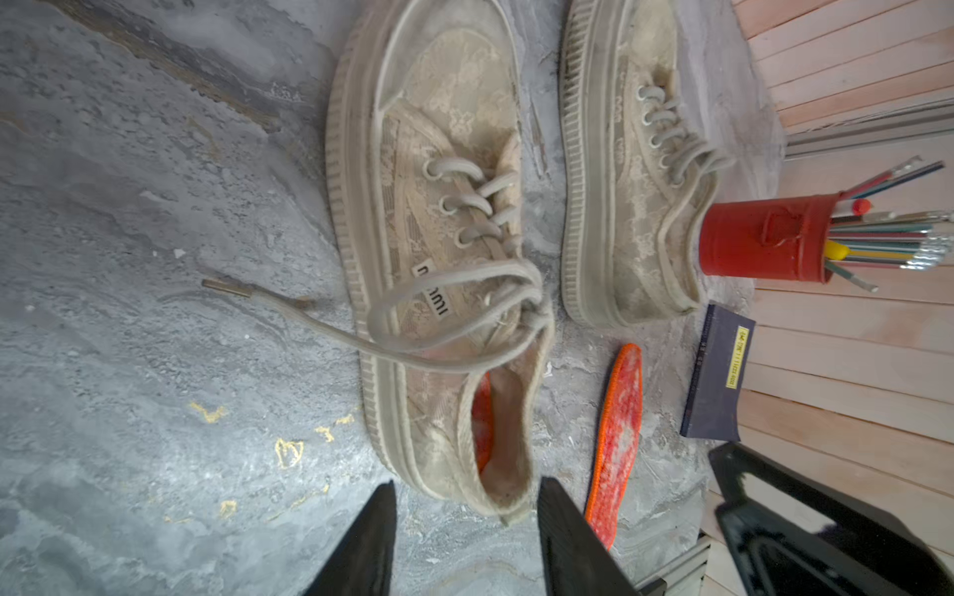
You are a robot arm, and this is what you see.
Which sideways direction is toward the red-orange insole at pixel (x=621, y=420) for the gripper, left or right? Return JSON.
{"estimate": "right"}
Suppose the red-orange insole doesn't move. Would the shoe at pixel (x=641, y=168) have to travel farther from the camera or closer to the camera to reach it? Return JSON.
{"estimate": "farther"}
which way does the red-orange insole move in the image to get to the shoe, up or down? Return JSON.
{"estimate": "up"}
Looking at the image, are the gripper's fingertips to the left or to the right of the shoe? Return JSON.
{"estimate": "left"}
